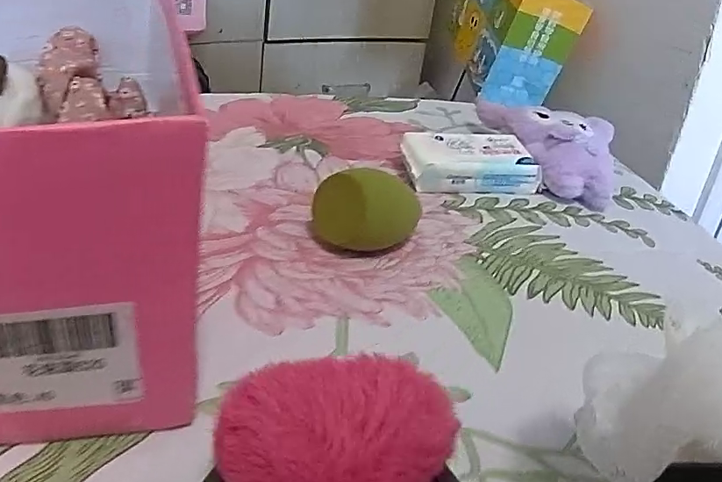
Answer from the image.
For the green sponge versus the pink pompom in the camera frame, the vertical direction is up.
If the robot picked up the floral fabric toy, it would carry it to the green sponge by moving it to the right in the frame.
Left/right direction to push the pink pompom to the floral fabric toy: left.
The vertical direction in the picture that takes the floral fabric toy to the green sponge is down.
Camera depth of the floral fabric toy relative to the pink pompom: farther.
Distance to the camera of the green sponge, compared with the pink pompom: farther.
